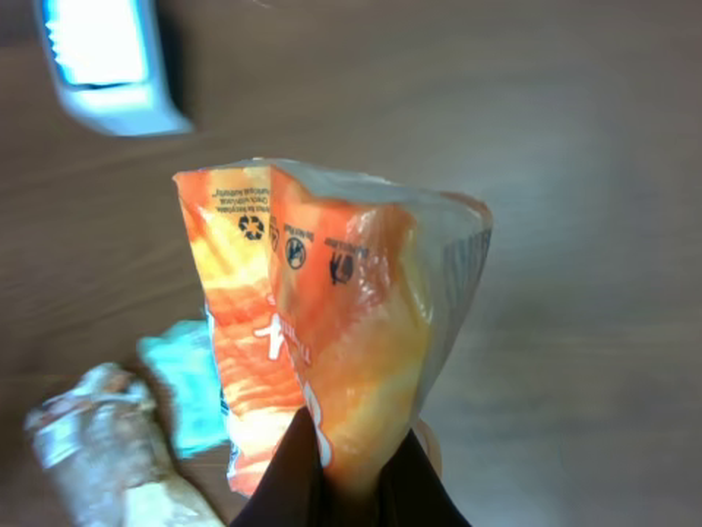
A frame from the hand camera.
The point at (214, 125) sits deeper in the scene than the crinkled orange snack bag seen at (326, 337), by 39.2 centimeters.
Of the orange packet seen at (334, 293) and the point at (496, 94), the lower depth value goes to the orange packet seen at (334, 293).
The point at (32, 376) is at a depth of 52.7 centimeters.
The depth at the point at (63, 47) is 42.5 centimeters.
Weighing the point at (679, 32) against the point at (313, 221) for camera distance, the nearer is the point at (313, 221).
The point at (136, 25) lies at roughly 40.3 centimeters from the camera.
The 3D distance between the point at (679, 32) and the orange packet seen at (334, 293) comes to 41.8 centimeters.
